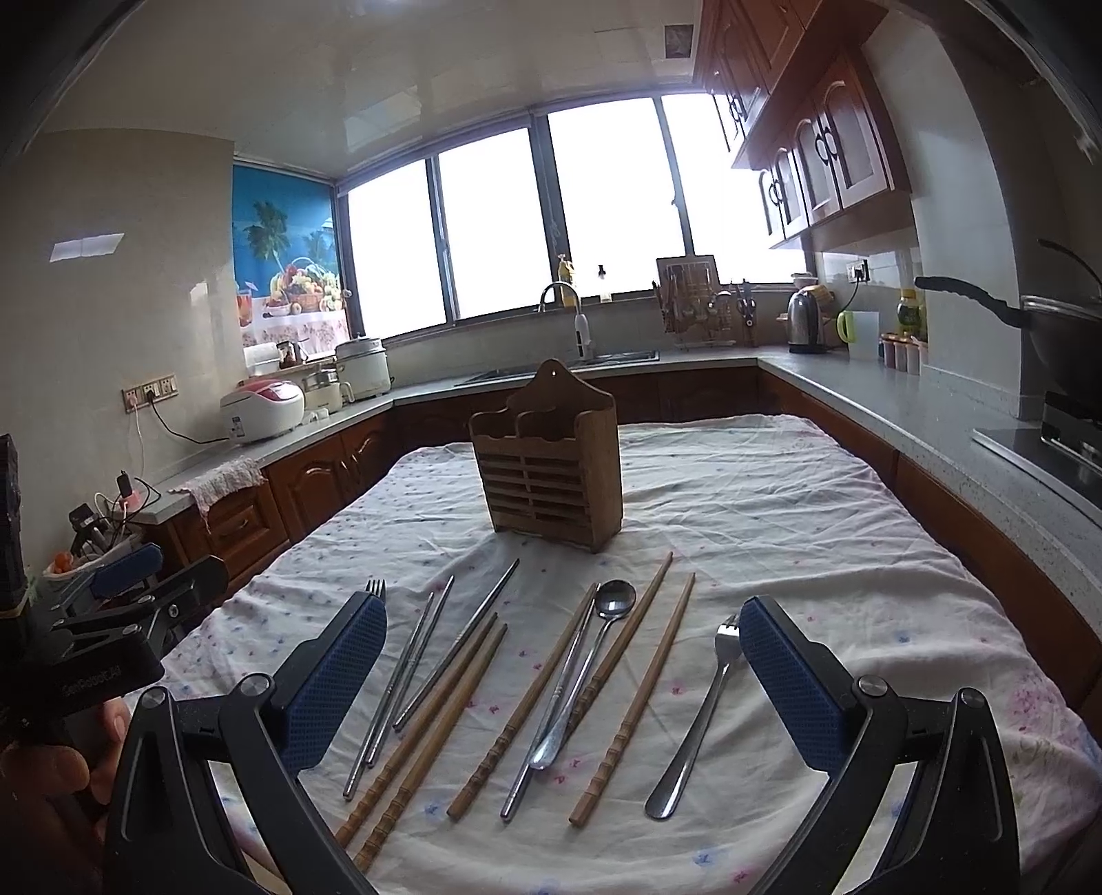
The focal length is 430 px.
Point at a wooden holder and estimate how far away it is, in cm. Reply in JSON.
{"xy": [551, 469], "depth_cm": 41.3}
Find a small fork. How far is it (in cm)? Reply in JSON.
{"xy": [696, 730], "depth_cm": 20.1}
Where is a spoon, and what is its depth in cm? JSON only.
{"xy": [586, 672], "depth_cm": 26.4}
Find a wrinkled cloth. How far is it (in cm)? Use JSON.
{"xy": [791, 522], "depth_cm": 39.5}
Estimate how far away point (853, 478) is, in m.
0.445
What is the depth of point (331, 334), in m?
2.149
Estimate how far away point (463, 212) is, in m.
2.031
